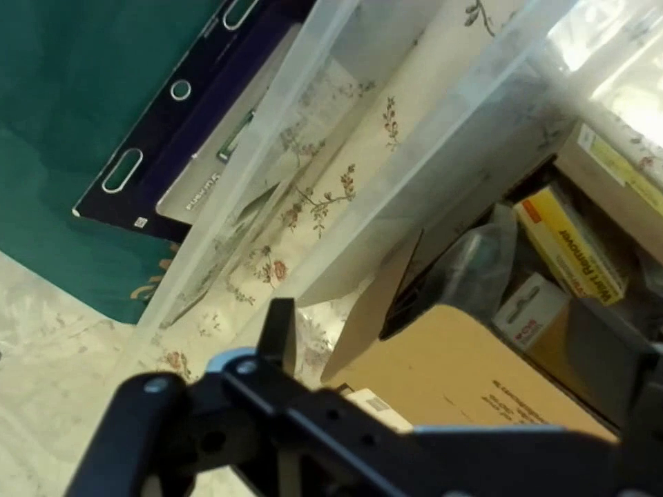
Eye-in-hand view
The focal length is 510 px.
Q1. The point at 635,339 closer than 6 centimetres to the lens? Return JSON.
A1. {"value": false}

Q2. The yellow box at 570,243 closer than 50 centimetres to the lens? Return JSON.
A2. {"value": true}

Q3. The point at 1,158 closer than 10 centimetres to the lens? Return JSON.
A3. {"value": false}

Q4. The point at 231,280 closer than 100 centimetres to the lens? Return JSON.
A4. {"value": true}

